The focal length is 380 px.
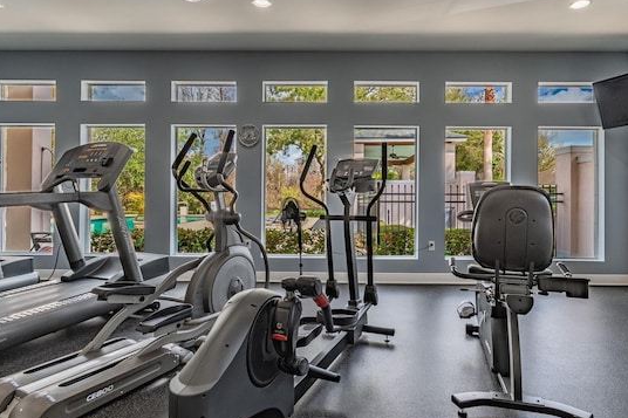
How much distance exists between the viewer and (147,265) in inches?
164

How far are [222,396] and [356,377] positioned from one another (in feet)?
4.12

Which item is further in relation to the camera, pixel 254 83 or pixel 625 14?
pixel 254 83

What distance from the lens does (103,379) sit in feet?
7.43

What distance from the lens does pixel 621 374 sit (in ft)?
8.44

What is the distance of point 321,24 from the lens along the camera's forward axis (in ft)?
14.7

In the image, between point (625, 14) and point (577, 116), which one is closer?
point (625, 14)

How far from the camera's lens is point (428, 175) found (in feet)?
17.6

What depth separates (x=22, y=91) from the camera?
580 centimetres

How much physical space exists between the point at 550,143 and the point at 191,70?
5.37 metres

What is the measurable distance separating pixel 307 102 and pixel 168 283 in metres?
3.60

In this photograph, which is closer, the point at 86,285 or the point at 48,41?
the point at 86,285

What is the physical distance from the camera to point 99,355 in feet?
8.25

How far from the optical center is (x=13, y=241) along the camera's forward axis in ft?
19.5

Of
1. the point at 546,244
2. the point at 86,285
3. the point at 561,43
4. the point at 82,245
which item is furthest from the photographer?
the point at 82,245

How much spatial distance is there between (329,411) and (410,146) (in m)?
4.11

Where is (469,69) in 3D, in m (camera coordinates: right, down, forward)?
(2.24, -2.02, 5.26)

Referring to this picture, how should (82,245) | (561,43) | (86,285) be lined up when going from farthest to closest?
1. (82,245)
2. (561,43)
3. (86,285)

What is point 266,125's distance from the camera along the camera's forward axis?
217 inches

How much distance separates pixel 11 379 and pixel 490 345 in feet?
9.53

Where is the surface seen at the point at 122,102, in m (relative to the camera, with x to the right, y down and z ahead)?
(-2.81, -1.58, 5.62)

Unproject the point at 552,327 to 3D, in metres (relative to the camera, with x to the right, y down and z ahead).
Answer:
(2.28, 1.13, 3.52)

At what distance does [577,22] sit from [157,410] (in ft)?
18.5
